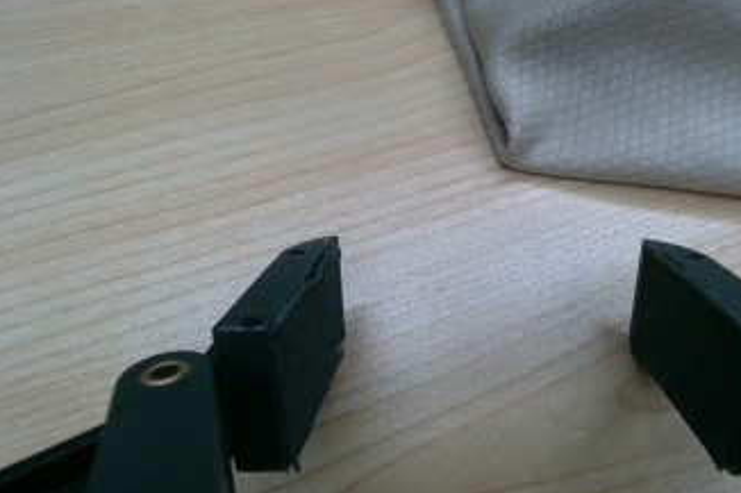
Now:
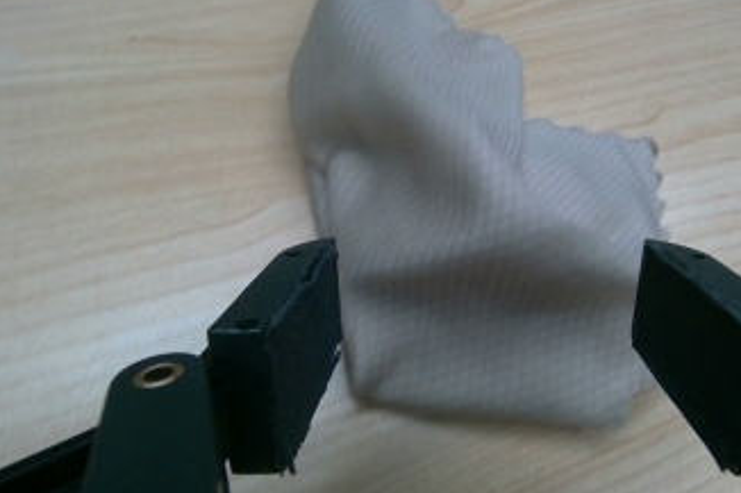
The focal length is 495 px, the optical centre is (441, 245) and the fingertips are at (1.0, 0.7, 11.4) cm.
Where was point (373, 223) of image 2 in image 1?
out of view
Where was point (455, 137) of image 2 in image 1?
out of view
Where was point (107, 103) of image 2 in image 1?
out of view
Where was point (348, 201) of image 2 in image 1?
out of view
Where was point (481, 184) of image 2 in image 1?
out of view
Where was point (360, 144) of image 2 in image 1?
out of view
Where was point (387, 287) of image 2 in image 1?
[539, 43]
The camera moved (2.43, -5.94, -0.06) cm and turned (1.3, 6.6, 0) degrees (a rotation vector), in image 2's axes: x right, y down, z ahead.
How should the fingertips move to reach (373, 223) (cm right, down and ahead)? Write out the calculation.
Match in image 1: out of view, so can't triangulate
Depth ≈ 13.6 cm
Right of the camera = (x - centre x) × depth / focal length = (373 - 441) × 13.6 / 495 = -1.9 cm
Down from the camera = (y - centre y) × depth / focal length = (223 - 245) × 13.6 / 495 = -0.6 cm
From the fingertips = (right, down, depth) - fingertips = (-1.9, -0.6, 13.6) - (1.0, 0.7, 11.4) = (-2.9, -1.3, 2.2) cm
Is that point where the fingertips would close? no
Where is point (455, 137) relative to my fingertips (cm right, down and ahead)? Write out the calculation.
Match in image 1: out of view, so can't triangulate
Depth ≈ 13.2 cm
Right of the camera = (x - centre x) × depth / focal length = (455 - 441) × 13.2 / 495 = 0.4 cm
Down from the camera = (y - centre y) × depth / focal length = (137 - 245) × 13.2 / 495 = -2.9 cm
From the fingertips = (right, down, depth) - fingertips = (0.4, -2.9, 13.2) - (1.0, 0.7, 11.4) = (-0.6, -3.6, 1.8) cm
Is that point where the fingertips would close? no
